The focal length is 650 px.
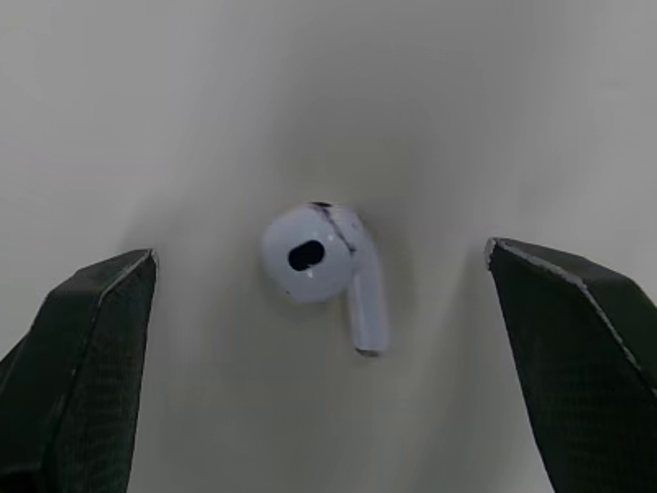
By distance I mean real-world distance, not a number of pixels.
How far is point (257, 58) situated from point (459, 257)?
5.0 cm

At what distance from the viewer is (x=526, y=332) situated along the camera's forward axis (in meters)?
0.10

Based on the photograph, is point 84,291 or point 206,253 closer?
point 84,291

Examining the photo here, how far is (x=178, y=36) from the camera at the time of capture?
99 mm

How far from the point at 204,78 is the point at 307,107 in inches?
0.69

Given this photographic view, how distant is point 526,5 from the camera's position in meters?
0.10

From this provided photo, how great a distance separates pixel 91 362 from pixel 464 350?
0.07m

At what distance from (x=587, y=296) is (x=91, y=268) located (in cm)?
6.7

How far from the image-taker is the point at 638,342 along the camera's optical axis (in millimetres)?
71

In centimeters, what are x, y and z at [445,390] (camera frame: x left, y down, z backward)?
(-2.1, 2.6, -12.3)

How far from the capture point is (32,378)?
6.4cm

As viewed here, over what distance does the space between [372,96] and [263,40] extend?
0.02 m

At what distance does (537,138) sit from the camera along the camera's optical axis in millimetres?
111

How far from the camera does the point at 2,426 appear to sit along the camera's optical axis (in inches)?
2.39

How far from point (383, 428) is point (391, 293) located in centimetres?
2.7

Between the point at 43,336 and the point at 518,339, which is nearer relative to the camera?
the point at 43,336

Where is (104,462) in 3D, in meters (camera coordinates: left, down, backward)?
(0.026, 0.025, -0.074)

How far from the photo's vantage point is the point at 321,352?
0.388 feet

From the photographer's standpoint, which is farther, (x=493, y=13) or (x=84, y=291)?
(x=493, y=13)

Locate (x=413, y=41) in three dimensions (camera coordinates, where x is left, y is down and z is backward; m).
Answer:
(-0.014, -0.033, -0.103)

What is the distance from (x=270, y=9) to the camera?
0.326 feet
